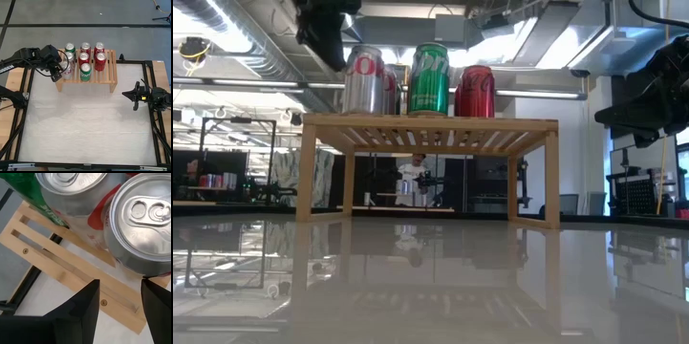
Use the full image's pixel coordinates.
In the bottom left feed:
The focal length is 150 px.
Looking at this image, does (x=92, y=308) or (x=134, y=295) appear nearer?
(x=92, y=308)

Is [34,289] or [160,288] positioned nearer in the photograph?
[160,288]

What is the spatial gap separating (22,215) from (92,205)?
19.1 centimetres

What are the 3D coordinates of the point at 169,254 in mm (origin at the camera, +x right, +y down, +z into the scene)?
(40, -2, 69)

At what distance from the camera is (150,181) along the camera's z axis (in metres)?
0.077

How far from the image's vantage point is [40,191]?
148mm

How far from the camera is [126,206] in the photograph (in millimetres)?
77

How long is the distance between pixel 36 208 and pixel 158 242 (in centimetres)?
16.0

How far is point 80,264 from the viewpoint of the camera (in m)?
0.216

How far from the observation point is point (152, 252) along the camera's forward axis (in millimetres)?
71

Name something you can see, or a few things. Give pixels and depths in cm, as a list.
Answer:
- silver can (159, 220): 7.1 cm

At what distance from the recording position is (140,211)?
0.075 metres

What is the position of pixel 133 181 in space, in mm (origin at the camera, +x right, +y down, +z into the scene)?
(25, -40, 78)

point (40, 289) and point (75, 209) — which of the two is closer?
point (75, 209)

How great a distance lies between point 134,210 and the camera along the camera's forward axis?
0.250 feet

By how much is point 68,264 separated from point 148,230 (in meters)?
0.165

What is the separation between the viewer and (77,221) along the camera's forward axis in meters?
0.120

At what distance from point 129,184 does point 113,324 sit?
13.00 inches
